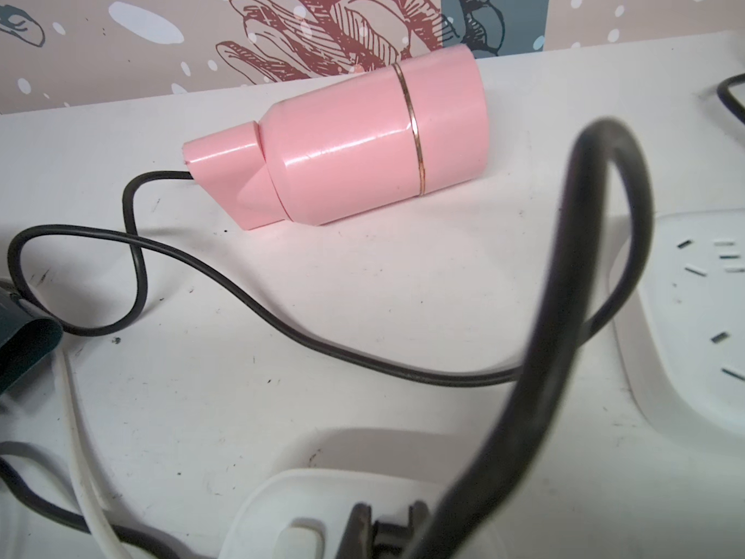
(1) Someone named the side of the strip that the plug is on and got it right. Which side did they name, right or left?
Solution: Right
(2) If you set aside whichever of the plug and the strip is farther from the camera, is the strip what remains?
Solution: No
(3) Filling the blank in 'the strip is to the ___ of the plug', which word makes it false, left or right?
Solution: Right
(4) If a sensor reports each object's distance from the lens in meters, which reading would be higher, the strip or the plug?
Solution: The strip
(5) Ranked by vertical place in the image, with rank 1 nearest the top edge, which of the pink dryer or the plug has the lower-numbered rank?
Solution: The pink dryer
